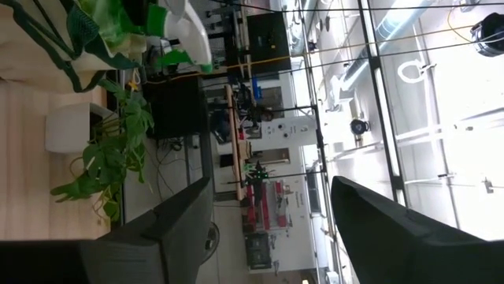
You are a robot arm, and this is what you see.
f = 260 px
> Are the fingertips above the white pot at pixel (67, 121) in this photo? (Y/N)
N
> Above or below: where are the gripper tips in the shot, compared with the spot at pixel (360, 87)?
below
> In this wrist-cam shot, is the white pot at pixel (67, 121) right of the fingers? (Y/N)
N
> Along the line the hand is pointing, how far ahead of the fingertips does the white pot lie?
219 millimetres
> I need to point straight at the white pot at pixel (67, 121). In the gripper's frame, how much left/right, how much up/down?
left: 245 millimetres; down: 32 millimetres
